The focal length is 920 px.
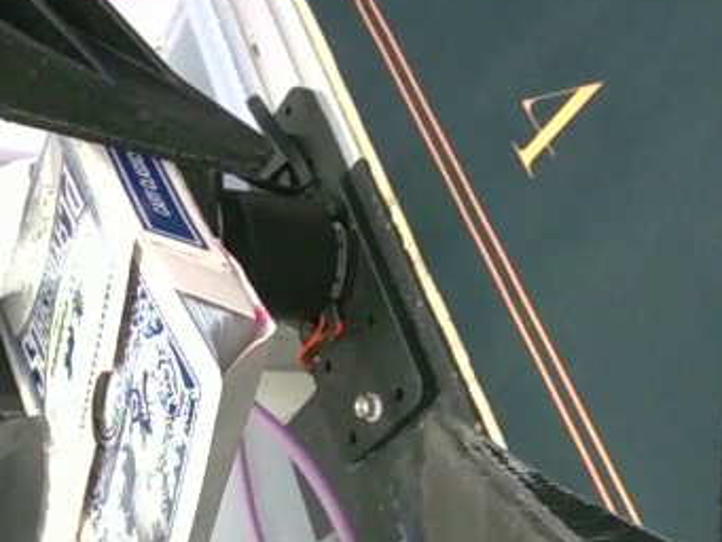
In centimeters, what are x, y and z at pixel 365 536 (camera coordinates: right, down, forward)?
(0.1, 12.7, 43.6)

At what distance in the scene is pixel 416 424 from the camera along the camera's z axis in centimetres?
41.5

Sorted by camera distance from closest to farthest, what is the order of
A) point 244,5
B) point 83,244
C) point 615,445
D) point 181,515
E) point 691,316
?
point 181,515
point 83,244
point 691,316
point 615,445
point 244,5

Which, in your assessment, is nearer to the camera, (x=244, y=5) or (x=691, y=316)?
(x=691, y=316)

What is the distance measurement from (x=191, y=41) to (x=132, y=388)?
0.520 metres

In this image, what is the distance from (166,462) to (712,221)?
0.751 ft

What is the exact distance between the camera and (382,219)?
45.2 cm

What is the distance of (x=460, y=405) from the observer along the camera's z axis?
1.311ft

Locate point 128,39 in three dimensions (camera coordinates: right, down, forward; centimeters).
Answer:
(-5.0, -5.0, 19.5)

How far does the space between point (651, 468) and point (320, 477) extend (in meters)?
0.186

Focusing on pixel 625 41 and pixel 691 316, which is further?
pixel 625 41

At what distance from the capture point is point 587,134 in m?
0.357

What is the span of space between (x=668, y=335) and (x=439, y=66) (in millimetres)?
171

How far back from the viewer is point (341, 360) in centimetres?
45.6

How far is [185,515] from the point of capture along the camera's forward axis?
133mm

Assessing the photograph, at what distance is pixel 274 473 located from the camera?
0.501m

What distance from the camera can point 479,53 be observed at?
409mm

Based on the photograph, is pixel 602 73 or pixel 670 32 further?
pixel 602 73

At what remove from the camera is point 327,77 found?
0.503 m

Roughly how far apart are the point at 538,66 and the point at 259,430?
0.830ft

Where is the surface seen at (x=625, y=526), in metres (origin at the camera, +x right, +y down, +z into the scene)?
(0.027, 0.027, 0.099)

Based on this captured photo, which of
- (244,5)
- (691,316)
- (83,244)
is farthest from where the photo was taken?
(244,5)

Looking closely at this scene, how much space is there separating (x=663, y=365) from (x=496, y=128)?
126 millimetres
